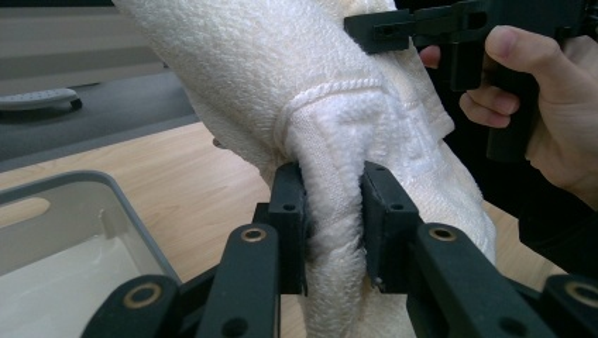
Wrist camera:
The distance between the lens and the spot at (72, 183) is 12 inches.
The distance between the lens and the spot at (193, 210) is 16 inches.
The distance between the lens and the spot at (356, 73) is 4 inches.
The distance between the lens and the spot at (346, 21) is 7 inches.
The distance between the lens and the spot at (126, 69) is 52 inches.
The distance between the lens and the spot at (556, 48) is 6 inches.
